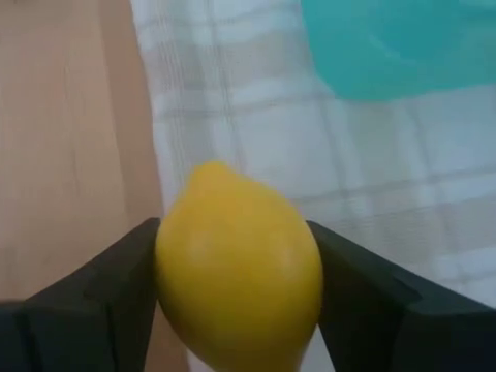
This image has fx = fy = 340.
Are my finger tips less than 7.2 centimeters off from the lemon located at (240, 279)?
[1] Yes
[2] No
[1]
